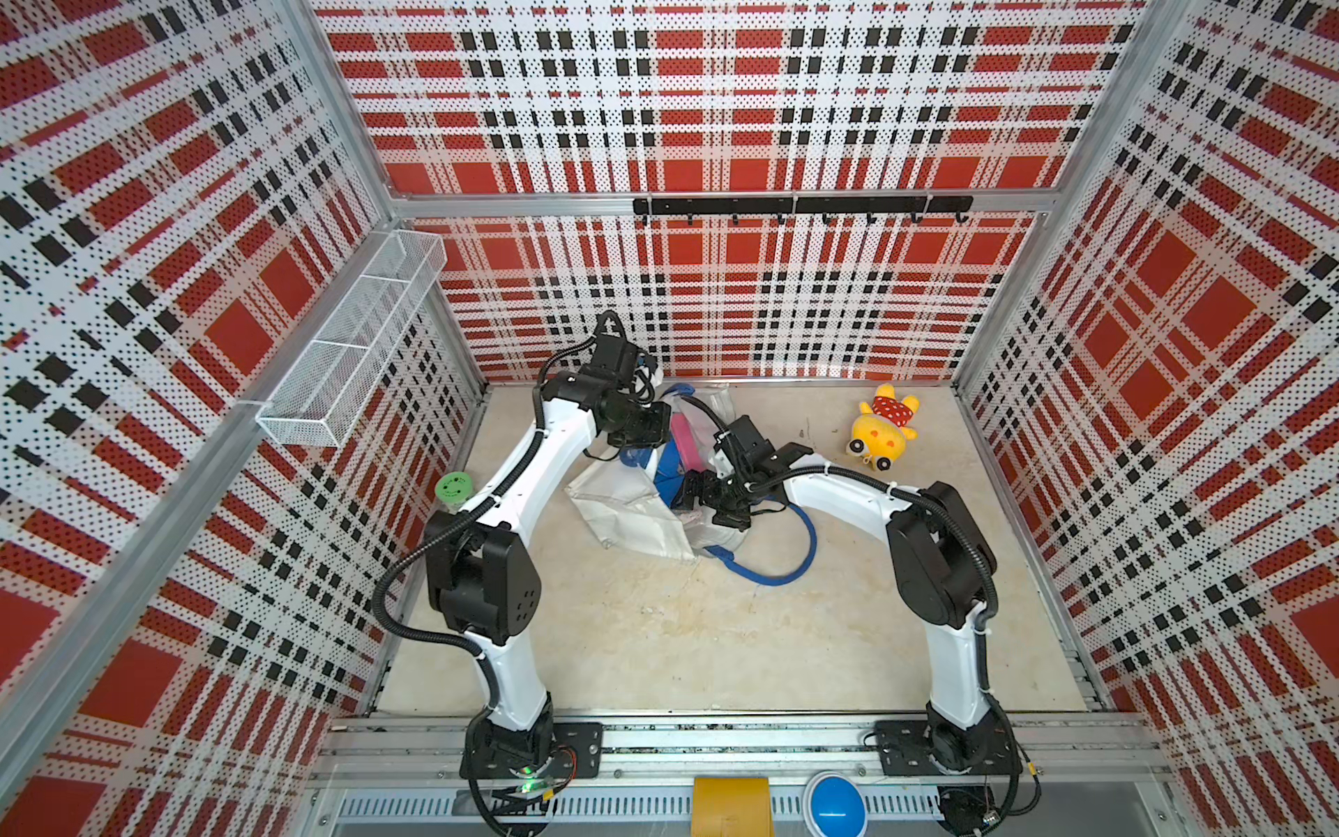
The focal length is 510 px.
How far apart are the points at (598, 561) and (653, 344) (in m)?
0.526
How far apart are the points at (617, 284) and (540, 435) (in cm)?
60.1
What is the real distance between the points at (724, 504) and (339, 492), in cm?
60.8
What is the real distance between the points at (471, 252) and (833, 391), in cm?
85.0
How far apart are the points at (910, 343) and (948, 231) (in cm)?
28.0
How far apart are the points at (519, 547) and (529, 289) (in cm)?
74.8
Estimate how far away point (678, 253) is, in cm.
101.7
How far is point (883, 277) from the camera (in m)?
1.073
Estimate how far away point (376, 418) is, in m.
0.898
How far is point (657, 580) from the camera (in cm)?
92.7
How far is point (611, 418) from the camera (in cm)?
65.5
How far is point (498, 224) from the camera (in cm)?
95.7
